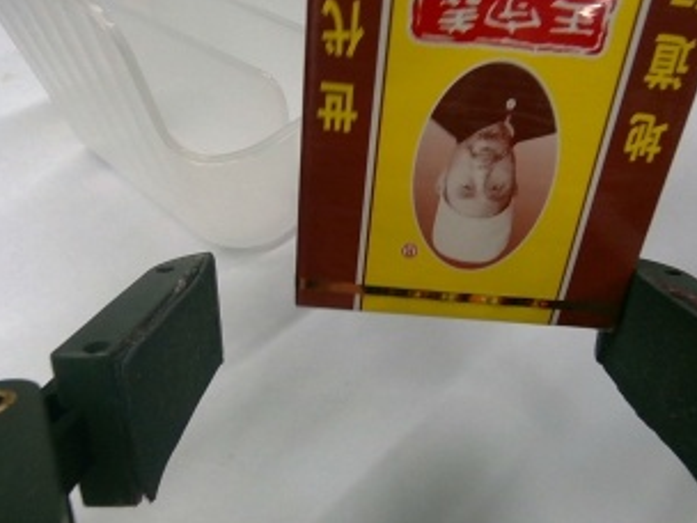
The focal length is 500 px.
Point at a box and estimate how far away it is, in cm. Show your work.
Pixel: (503, 88)
Endpoints: (304, 140), (673, 154)
Size in pixels = √((673 − 304)² + (154 − 140)²) = 369 px
Real size ≈ 5.5 cm
Distance from the camera = focal length × real size / size in pixels = 500 × 5.5 / 369 = 7.5 cm
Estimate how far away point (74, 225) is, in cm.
20.2
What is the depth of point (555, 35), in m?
0.068
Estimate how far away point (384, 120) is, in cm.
7.2
